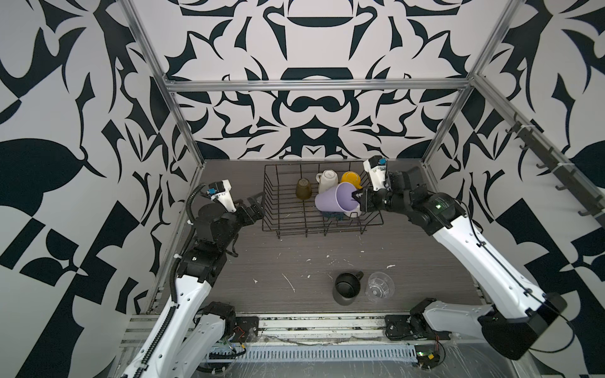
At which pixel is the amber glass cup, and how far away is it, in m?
(303, 189), 1.019 m
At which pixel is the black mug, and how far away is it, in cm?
(347, 285), 83.3 cm
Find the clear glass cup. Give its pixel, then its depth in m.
(380, 287), 0.832 m
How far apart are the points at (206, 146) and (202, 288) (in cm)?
86.3
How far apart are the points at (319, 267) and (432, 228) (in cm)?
50.7
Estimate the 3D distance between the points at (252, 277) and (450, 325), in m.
0.610
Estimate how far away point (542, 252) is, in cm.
66.7
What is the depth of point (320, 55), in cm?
88.7
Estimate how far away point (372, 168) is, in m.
0.634
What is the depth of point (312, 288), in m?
0.837
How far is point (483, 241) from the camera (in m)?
0.443
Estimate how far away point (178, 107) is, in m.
1.030
